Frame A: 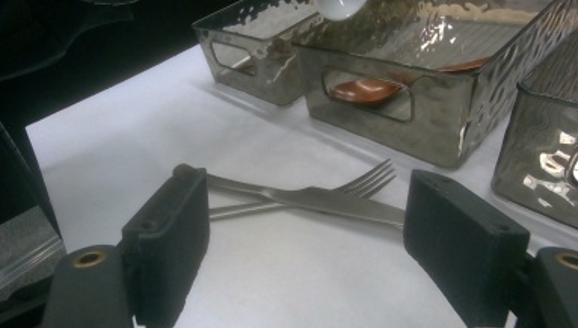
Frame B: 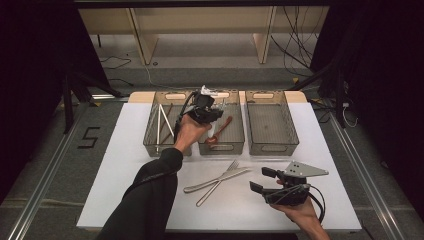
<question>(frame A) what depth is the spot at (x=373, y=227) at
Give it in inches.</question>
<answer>8.6 inches</answer>
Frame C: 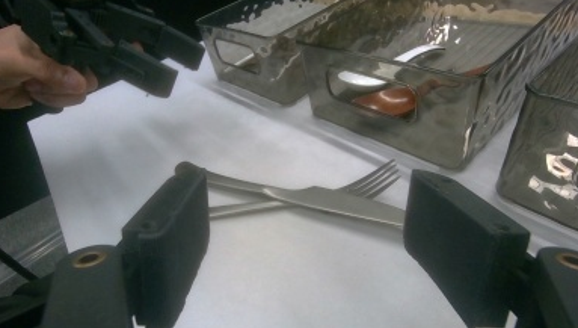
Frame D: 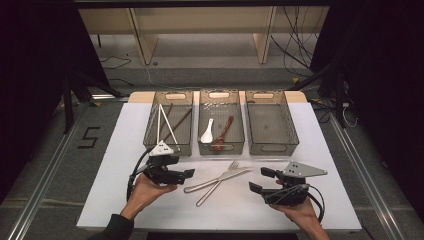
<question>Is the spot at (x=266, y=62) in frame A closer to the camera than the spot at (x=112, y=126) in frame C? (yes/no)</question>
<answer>yes</answer>
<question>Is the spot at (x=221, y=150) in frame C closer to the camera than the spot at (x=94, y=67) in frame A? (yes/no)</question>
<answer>yes</answer>
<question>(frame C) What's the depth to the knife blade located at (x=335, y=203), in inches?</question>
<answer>8.9 inches</answer>
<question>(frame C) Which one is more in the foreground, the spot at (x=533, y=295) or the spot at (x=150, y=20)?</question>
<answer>the spot at (x=533, y=295)</answer>
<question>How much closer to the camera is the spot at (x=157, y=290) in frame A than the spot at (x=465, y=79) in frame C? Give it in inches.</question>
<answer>4.9 inches</answer>
